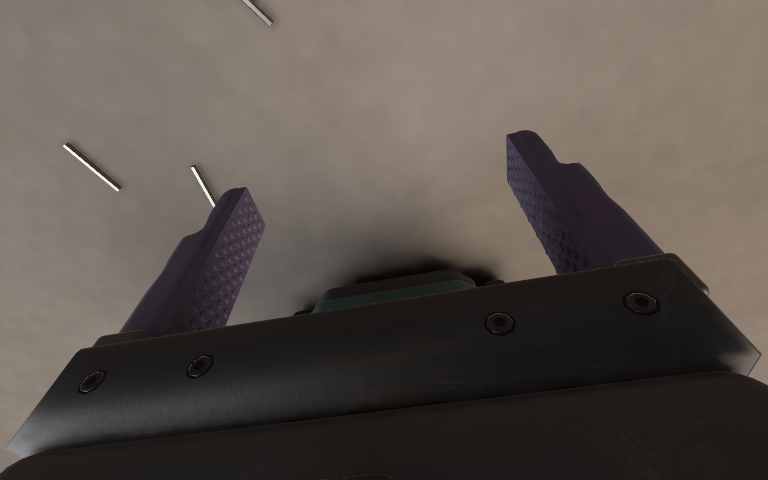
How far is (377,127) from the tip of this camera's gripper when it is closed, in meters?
0.471

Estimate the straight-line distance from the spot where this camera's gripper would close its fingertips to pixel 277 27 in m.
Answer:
0.467

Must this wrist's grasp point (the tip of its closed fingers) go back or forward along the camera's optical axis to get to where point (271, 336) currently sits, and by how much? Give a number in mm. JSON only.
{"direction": "back", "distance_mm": 84}

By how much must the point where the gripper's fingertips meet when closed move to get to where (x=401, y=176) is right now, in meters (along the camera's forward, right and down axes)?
(0.497, 0.033, -0.085)

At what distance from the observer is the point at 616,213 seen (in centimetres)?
9.2

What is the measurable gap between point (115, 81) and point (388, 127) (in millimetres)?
400

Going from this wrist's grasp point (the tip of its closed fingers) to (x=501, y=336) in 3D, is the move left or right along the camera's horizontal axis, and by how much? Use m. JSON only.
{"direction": "right", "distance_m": 0.021}

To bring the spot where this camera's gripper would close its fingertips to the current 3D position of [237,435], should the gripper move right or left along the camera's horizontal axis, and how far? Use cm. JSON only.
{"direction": "left", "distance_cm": 1.8}

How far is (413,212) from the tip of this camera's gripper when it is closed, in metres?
0.545

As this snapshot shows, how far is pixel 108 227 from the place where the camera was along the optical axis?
0.704 meters

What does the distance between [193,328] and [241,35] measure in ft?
1.738

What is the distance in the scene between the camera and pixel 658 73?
1.815ft

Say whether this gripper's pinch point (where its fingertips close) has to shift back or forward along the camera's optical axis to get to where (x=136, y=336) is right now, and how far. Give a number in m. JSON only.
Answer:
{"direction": "back", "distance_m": 0.062}

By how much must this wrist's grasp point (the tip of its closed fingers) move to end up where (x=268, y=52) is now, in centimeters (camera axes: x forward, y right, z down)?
(37.9, -15.7, -23.8)

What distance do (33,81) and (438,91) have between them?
0.584m

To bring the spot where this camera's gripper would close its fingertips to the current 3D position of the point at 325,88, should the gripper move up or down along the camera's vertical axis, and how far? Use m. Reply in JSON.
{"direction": "up", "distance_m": 0.199}

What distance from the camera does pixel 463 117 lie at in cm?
58.9

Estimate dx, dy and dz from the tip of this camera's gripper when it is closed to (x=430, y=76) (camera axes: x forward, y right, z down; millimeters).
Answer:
(401, 70, -214)

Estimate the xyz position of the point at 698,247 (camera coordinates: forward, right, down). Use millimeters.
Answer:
(750, 617, 15)

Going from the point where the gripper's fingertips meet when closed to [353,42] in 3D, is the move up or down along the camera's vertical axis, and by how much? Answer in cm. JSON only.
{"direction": "up", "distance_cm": 24.8}
